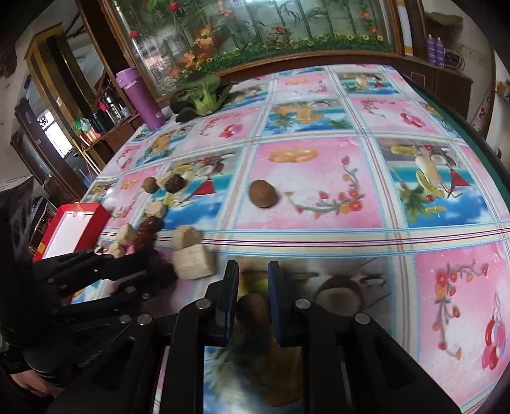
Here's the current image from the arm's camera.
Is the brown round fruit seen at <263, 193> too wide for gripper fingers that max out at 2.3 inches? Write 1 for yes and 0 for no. 0
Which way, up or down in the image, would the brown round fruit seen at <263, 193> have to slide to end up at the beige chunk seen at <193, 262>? Down.
